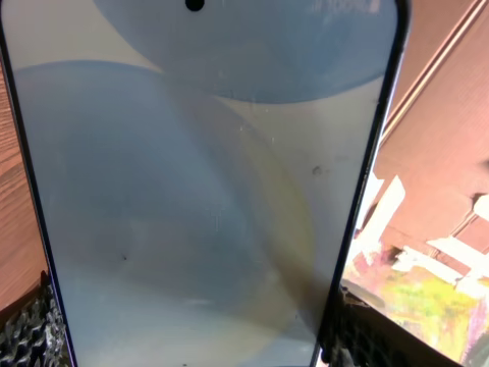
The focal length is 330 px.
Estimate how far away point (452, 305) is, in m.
0.986
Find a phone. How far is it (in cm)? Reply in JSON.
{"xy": [201, 105], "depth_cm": 6.5}
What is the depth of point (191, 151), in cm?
6.9
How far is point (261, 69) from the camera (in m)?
0.062
